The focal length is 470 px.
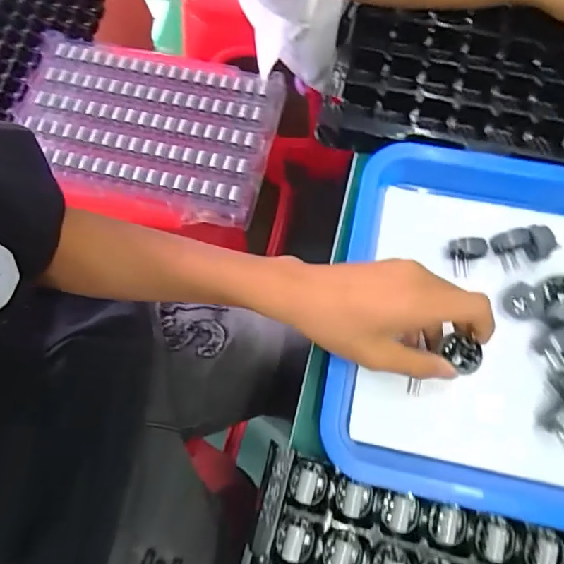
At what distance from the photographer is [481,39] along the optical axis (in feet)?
1.346

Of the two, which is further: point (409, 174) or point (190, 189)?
point (190, 189)

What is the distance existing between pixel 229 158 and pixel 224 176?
26 millimetres

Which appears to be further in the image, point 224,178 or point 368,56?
point 224,178

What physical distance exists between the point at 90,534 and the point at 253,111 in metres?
0.547

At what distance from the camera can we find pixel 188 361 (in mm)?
513

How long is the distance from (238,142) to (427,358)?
1.486ft

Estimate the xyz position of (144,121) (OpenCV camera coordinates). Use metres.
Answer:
(-0.198, -0.231, 0.666)

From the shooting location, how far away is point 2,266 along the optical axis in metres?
0.308

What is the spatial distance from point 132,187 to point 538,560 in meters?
0.602

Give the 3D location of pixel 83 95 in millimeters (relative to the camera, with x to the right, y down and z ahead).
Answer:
(-294, -276, 685)

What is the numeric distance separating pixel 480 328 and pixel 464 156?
0.155 meters

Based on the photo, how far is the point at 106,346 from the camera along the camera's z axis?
46.5 cm

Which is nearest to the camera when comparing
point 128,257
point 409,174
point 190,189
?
point 128,257

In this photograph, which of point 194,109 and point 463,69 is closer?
point 463,69

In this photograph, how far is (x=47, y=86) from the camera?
0.691 metres

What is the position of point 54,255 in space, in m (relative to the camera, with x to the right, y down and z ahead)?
(-0.179, -0.021, 0.367)

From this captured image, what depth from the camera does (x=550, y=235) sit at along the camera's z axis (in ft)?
1.208

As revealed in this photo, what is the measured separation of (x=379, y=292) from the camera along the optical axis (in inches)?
11.86

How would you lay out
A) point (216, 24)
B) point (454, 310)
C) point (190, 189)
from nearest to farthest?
point (454, 310), point (190, 189), point (216, 24)

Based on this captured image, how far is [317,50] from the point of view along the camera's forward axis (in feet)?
2.222

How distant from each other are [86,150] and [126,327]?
31.5cm

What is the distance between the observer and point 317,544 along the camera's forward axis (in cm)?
32.3
